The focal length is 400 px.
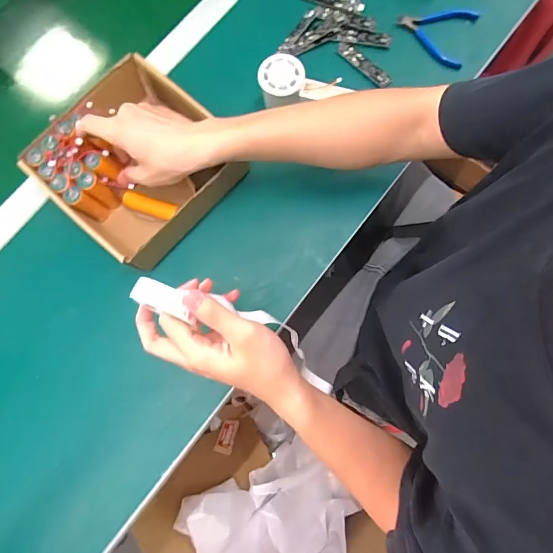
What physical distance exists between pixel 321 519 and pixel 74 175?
917 millimetres

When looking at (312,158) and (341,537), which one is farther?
(341,537)

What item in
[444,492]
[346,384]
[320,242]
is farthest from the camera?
[346,384]

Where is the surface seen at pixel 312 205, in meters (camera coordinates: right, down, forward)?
(0.050, -0.097, 0.544)

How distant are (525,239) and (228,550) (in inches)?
36.16

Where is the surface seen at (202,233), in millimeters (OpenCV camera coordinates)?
(-94, -57, 533)

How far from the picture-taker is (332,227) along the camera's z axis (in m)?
0.54

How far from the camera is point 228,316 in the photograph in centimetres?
33.5

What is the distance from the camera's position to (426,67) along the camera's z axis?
557 mm

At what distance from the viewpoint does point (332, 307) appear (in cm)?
68.8

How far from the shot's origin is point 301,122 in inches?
16.37

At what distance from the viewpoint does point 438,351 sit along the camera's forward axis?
1.020 ft

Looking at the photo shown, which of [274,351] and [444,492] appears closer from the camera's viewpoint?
[444,492]

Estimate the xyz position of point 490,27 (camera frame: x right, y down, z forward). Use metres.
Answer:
(0.328, -0.381, 0.588)

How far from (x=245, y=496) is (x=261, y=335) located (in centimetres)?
71.1

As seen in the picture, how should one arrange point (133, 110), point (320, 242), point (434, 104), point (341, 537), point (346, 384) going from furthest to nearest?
point (341, 537) → point (346, 384) → point (320, 242) → point (133, 110) → point (434, 104)

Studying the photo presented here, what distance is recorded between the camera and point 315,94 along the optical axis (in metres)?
0.53

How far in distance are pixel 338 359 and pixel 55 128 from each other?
1.638ft

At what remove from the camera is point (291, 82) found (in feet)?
1.67

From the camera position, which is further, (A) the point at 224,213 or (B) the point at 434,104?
(A) the point at 224,213

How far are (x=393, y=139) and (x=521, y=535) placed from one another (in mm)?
344

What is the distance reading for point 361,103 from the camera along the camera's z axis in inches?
15.85

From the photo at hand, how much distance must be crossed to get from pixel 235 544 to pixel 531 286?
2.986 feet
